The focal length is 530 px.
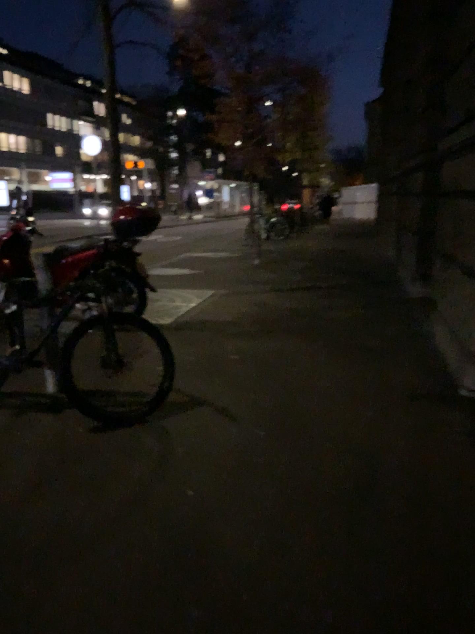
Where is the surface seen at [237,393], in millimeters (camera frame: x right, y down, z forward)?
(7, 553, 3506)

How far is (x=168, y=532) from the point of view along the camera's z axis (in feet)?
6.83

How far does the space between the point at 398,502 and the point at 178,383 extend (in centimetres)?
183

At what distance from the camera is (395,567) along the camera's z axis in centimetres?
189

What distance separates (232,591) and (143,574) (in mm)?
322

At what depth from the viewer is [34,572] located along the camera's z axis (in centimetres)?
188

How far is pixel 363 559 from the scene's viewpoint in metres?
1.93

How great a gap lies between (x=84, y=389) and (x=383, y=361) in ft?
7.36

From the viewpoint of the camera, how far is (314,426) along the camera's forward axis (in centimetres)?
303

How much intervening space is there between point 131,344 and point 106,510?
2056 millimetres

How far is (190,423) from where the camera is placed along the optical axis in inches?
120

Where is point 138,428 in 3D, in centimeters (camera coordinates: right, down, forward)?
(-55, 67, 299)

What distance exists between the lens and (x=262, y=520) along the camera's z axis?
217cm

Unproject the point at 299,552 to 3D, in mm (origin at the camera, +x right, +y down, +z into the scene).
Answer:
(234, 902, 1977)

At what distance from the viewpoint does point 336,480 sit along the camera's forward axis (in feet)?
8.05

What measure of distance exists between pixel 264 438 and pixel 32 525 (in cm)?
124

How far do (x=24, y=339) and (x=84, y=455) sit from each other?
107cm

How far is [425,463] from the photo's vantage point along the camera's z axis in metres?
2.59
